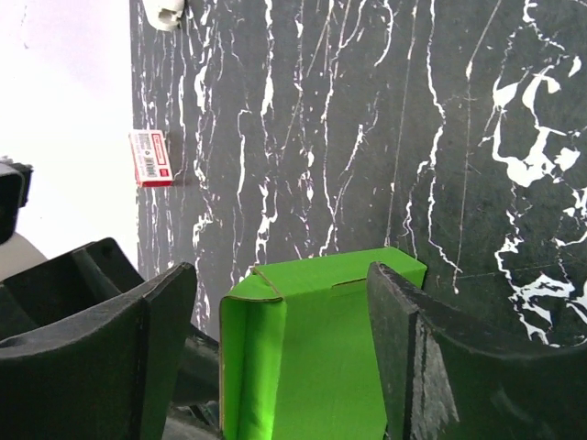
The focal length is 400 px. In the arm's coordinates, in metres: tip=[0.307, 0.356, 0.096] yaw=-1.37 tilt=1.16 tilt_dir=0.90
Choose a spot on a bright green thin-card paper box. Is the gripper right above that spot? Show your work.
Bright green thin-card paper box: at (300, 378)
Spot straight below the gripper: (415, 250)
Error right in the image ≈ -0.004 m
Error up in the image ≈ -0.047 m
Image right, in the arm's axes = (cos(yaw), sin(yaw)) = (cos(-1.37), sin(-1.37)) = (0.199, -0.980)
Image up, in the arm's axes = (-sin(yaw), cos(yaw)) = (0.980, 0.199)
Move = error right × image right + error up × image up = -0.004 × (0.199, -0.980) + (-0.047) × (0.980, 0.199) = (-0.047, -0.005) m
Goal = tip + move = (0.307, 0.356) + (-0.047, -0.005) = (0.260, 0.351) m
Distance to move = √((-0.047)² + (-0.005)²) = 0.047 m
Lined up (within 0.02 m)? 0.047 ≥ 0.02, so no
